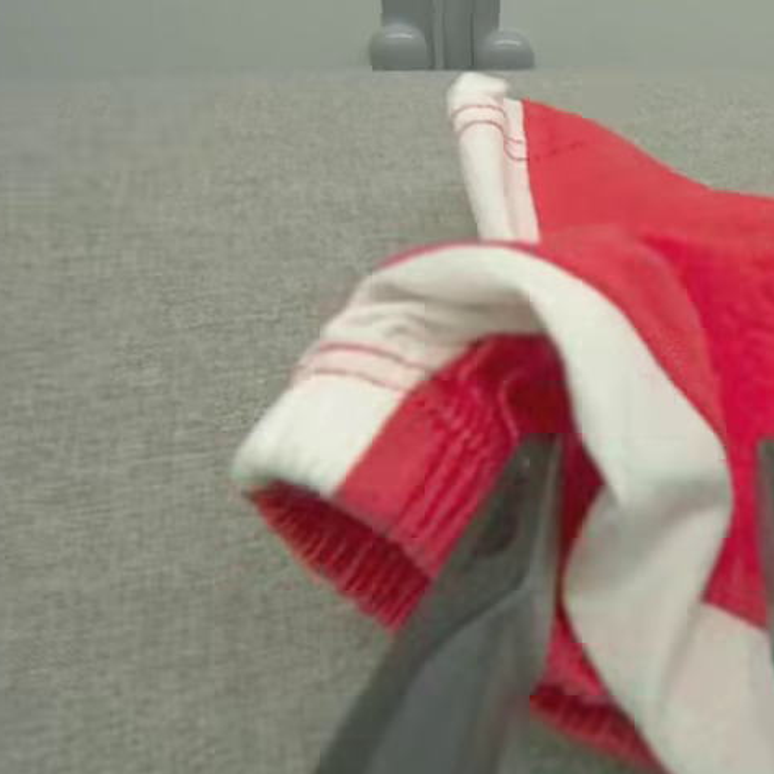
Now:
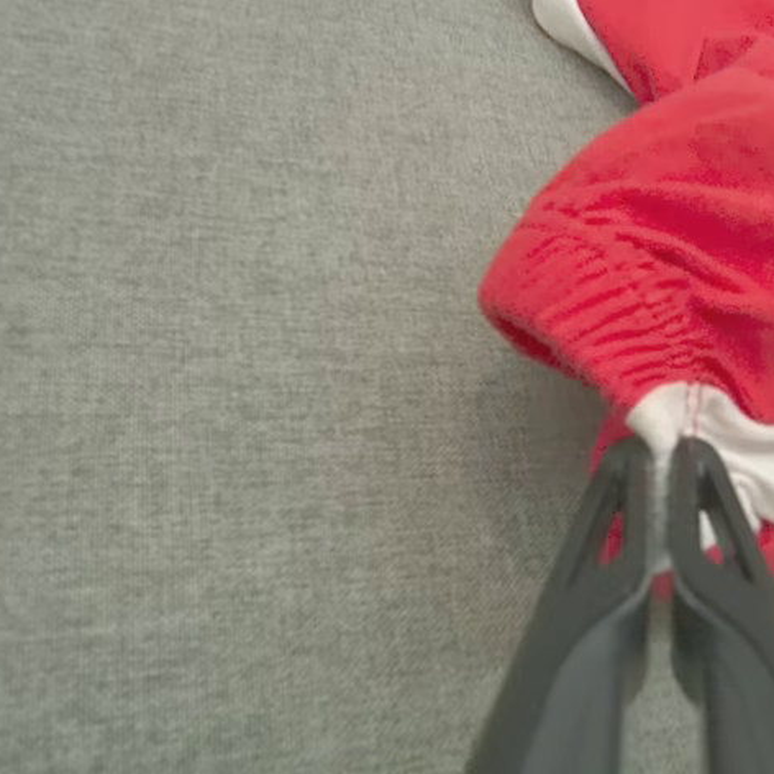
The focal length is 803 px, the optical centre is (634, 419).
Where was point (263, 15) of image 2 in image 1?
[144, 541]
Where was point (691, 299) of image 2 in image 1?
out of view
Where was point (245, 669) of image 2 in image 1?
out of view
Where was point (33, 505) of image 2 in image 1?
out of view
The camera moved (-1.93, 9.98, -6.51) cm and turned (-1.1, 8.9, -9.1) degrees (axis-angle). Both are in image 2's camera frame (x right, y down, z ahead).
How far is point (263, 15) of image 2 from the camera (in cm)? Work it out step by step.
Match in image 1: (144, 541)
Lens distortion: small
With the camera's turn undone = (144, 541) rotated by (1.1, -8.9, 9.1) degrees = (-59, 440)
Disparity in y = 440 - 15 = 425 px
Pixels from centre = 440 - 419 = 21 px
Depth = (focal length × move down - pixels from centre × move ahead) / disparity = (803 × 9.98 - 21 × (-6.51)) / 425 = (8013.94 - (-136.71)) / 425 = 8150.65 / 425 = 19.2 cm
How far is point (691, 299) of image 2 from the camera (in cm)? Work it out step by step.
Match in image 1: out of view, so can't triangulate
Depth ≈ 11.9 cm
